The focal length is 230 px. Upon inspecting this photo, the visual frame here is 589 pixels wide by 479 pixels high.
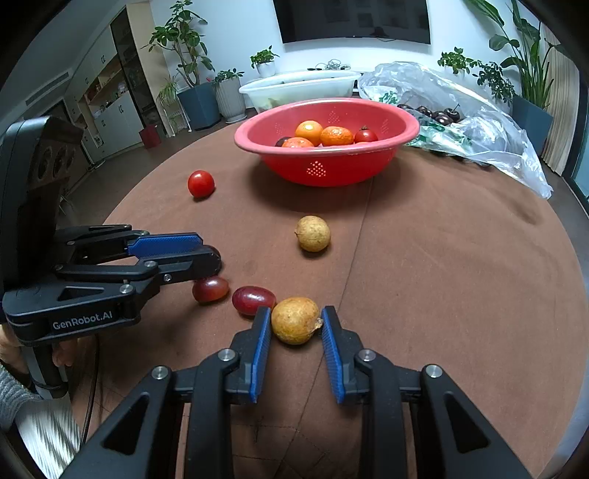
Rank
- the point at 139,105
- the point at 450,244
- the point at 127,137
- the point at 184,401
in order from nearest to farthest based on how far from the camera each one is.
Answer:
the point at 184,401 → the point at 450,244 → the point at 139,105 → the point at 127,137

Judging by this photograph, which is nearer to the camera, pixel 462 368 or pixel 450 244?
pixel 462 368

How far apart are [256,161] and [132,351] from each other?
262 millimetres

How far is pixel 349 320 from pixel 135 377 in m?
0.159

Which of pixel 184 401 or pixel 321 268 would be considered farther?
pixel 321 268

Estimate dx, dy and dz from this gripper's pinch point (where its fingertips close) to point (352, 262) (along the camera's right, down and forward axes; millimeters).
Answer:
(39, -32, 27)

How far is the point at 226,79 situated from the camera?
5.380 ft

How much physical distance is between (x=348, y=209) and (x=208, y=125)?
8.604 ft

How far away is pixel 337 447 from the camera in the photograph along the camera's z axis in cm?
8.3

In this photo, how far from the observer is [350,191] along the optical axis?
207mm

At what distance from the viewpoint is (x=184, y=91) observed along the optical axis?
177.4cm

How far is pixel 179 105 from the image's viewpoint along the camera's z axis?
6.759ft

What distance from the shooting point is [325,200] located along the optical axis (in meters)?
0.204

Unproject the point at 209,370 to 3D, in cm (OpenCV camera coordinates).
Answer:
(-3.0, 4.0, 6.8)

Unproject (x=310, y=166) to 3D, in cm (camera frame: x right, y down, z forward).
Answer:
(1.2, -7.3, 17.6)

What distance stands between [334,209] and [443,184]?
0.430 ft

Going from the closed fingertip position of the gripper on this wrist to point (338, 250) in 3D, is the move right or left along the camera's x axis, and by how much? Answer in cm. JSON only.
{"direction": "right", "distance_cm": 3.0}

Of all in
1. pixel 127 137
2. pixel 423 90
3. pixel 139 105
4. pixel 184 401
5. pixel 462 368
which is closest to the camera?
pixel 184 401

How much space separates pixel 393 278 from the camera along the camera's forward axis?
0.142 metres

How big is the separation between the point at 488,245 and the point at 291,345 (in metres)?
0.180

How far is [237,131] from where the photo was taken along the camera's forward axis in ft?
0.705

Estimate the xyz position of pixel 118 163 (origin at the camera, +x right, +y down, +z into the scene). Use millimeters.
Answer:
(-2731, -1420, 2478)

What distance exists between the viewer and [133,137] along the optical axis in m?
2.553

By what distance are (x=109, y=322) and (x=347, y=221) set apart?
0.582 ft

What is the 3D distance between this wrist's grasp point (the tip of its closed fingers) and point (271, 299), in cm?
1.9

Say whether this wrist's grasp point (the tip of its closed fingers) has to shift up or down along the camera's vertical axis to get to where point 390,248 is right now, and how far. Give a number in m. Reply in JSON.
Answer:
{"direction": "up", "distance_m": 0.042}

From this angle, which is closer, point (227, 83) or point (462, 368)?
point (462, 368)
